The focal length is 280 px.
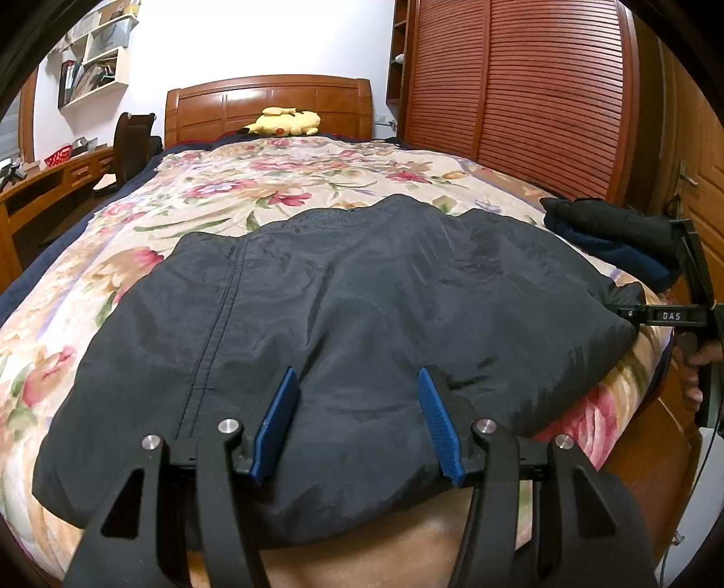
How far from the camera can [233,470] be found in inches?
2.39

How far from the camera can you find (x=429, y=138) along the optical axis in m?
1.370

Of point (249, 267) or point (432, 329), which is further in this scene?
point (249, 267)

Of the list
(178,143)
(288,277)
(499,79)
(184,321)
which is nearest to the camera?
(184,321)

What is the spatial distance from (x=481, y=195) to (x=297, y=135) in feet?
4.171

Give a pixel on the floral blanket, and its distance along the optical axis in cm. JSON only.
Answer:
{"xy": [281, 190], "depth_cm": 58.6}

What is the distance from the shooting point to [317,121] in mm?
1447

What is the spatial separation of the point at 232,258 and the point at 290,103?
1.817m

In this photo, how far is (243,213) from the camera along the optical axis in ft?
1.496

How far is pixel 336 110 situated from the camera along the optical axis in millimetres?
1613

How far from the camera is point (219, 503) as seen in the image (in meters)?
0.046

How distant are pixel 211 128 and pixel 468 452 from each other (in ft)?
6.546

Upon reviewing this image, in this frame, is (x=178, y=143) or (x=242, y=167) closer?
(x=242, y=167)

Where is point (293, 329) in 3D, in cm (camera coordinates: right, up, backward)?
(-4.0, -1.7, -16.3)

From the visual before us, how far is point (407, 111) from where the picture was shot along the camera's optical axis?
4.898 ft

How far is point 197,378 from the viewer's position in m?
0.126

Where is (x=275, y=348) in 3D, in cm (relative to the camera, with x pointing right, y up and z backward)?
(-4.7, -2.7, -15.0)

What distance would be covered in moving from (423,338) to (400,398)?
4.8 cm
